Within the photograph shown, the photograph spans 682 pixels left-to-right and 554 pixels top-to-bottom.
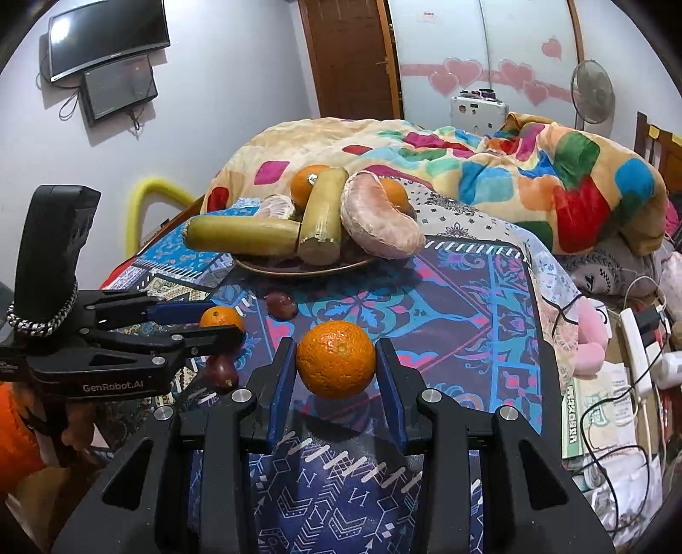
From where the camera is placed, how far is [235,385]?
0.149m

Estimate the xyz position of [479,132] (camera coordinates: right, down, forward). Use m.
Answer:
(0.879, -0.900, 1.214)

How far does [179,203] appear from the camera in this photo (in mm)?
1254

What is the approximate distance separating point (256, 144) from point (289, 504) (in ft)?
2.803

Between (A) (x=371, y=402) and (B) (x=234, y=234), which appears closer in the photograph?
(A) (x=371, y=402)

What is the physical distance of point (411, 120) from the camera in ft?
5.416

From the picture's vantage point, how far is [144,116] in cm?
88.3

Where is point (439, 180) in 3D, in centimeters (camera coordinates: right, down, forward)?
(20.4, -19.6, 45.1)

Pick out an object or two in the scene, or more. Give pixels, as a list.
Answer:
- power strip (635, 354)

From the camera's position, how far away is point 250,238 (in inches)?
8.55

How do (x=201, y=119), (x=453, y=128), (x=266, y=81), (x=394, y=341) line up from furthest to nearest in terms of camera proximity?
(x=266, y=81) > (x=201, y=119) > (x=453, y=128) > (x=394, y=341)

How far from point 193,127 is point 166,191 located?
0.441m

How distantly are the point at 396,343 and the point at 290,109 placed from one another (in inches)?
100.96

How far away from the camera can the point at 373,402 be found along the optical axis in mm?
134

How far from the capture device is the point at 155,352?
0.370 feet

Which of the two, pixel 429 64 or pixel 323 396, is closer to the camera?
pixel 323 396

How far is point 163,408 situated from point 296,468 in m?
0.076

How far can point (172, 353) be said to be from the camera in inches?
4.64
